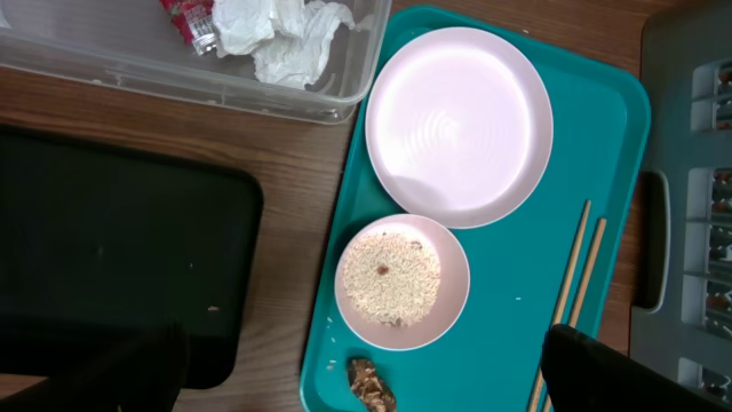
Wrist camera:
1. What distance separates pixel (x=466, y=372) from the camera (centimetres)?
38.9 centimetres.
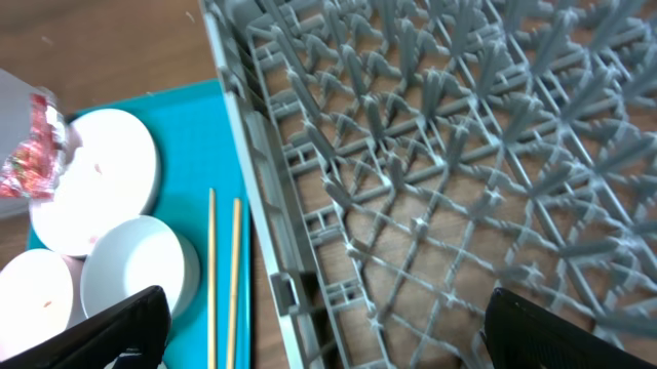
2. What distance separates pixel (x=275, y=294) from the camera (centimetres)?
23.7 centimetres.
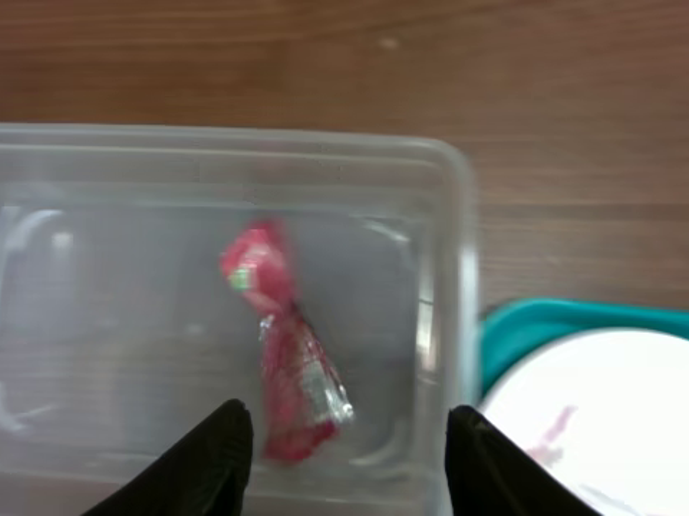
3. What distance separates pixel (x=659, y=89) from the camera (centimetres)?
29.6 centimetres.
